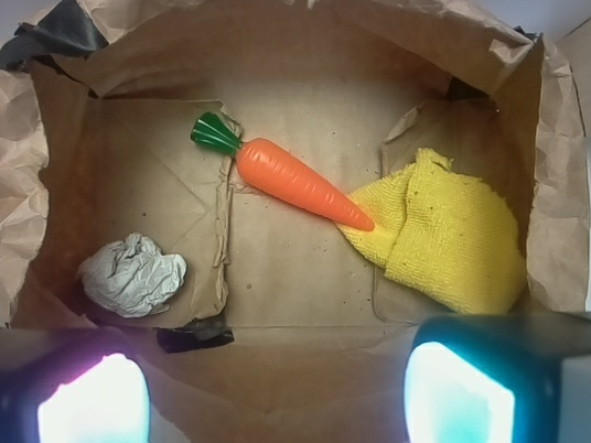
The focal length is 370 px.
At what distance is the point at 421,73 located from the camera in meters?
0.24

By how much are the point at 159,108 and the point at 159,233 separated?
87mm

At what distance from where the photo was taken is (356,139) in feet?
0.82

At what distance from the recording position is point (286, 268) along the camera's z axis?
25.1cm

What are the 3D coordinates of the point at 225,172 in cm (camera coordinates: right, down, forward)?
(-4.7, -3.3, 24.5)

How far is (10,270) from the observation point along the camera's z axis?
121 mm

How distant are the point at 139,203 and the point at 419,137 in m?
0.20

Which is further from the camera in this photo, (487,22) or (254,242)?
(254,242)

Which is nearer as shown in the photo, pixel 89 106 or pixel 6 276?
pixel 6 276

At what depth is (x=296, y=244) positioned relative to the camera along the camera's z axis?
0.825ft

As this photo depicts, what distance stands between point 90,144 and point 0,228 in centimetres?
13.1

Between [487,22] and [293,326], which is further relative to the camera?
[293,326]

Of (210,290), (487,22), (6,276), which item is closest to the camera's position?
(6,276)

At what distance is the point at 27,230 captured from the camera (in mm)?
126

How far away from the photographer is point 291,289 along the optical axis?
0.25m

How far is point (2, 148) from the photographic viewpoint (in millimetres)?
130

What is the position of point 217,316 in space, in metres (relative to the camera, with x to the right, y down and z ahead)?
(-0.052, 0.065, 0.242)

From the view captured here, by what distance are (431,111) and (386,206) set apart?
75 mm

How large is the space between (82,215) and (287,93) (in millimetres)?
163

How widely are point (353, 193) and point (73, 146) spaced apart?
189 mm

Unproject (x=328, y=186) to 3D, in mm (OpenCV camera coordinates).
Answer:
(21, -22, 234)

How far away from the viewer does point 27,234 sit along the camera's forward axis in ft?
0.41

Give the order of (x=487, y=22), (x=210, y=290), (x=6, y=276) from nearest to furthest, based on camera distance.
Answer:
(x=6, y=276) < (x=487, y=22) < (x=210, y=290)
